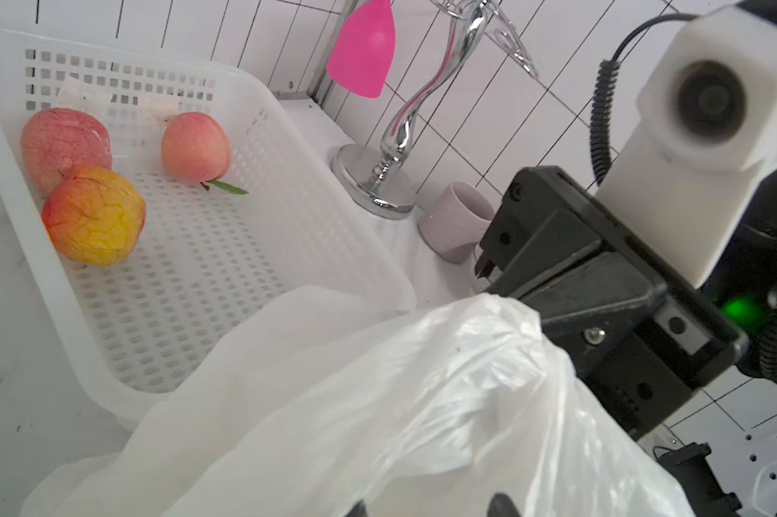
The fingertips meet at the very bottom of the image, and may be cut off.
How far is the bag seen at (417, 412) from my fingertips? Roughly is fine. -> about 2 cm
Ignoring left-right and up-down, how far ahead of the fingers along the approach axis is the white basket seen at (227, 250)? Roughly is fine. -> about 36 cm
Does the end effector need a leftward or rightward shift to align with the white basket seen at (227, 250)? -> left
